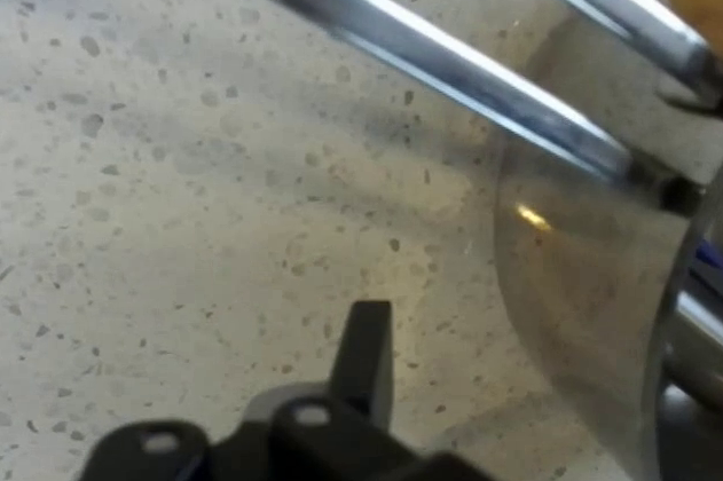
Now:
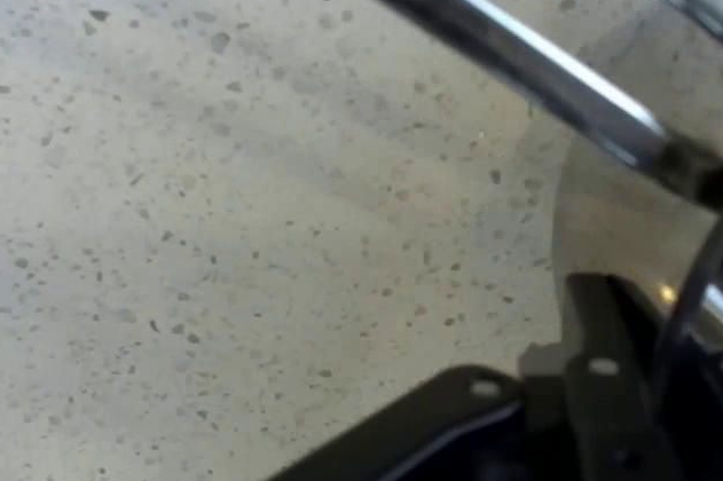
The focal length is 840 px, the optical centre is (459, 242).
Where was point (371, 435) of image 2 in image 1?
on the gripper
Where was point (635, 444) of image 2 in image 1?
on the gripper
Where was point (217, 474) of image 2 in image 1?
out of view
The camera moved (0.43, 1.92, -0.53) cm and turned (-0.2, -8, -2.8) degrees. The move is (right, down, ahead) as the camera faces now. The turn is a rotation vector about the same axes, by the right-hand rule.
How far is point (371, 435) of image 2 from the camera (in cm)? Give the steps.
Same point in image 1: it moves with the camera, so can't triangulate
Estimated depth: about 10.9 cm
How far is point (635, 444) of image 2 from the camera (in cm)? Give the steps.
Same point in image 1: it moves with the camera, so can't triangulate
Estimated depth: about 10.0 cm
